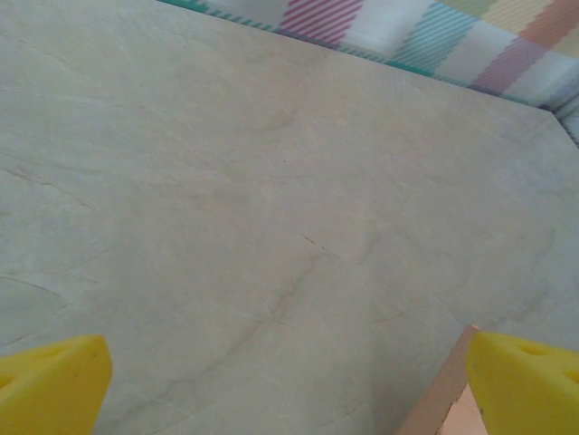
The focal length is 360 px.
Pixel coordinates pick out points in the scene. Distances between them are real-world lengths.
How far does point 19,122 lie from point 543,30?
2.158ft

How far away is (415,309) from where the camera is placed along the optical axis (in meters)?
0.276

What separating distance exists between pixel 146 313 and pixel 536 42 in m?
0.653

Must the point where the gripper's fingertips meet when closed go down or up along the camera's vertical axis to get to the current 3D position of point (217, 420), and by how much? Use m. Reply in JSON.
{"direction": "down", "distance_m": 0.069}

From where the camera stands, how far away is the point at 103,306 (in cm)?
18.8

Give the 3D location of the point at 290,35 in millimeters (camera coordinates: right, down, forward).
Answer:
(8, -223, 431)

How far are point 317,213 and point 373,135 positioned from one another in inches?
5.45

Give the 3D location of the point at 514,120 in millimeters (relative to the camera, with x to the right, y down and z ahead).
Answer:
(364, -154, 556)

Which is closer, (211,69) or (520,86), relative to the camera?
(211,69)

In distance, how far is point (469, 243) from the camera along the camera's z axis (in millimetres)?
347

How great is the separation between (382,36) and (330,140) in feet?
0.724

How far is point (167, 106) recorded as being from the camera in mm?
276

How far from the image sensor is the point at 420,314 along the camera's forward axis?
0.276 metres

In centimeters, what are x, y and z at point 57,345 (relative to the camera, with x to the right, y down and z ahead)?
(-5.4, 3.0, 8.3)

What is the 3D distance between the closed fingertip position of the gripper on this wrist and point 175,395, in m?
0.118

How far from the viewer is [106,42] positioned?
0.929 ft

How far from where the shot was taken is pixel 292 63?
376 millimetres

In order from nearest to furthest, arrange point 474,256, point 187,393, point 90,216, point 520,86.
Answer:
point 187,393, point 90,216, point 474,256, point 520,86

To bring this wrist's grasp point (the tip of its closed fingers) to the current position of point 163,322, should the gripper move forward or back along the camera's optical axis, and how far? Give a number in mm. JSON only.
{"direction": "forward", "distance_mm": 103}

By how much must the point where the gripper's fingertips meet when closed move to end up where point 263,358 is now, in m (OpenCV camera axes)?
(-0.013, 0.047, 0.116)

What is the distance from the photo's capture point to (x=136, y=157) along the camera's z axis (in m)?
0.242

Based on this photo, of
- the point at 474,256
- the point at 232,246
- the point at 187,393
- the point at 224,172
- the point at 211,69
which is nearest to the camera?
the point at 187,393

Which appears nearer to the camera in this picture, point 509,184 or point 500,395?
point 500,395

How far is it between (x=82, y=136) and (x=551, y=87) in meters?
0.762

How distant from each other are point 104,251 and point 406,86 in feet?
1.358

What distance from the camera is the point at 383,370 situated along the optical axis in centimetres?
23.7

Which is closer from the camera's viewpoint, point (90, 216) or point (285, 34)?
point (90, 216)
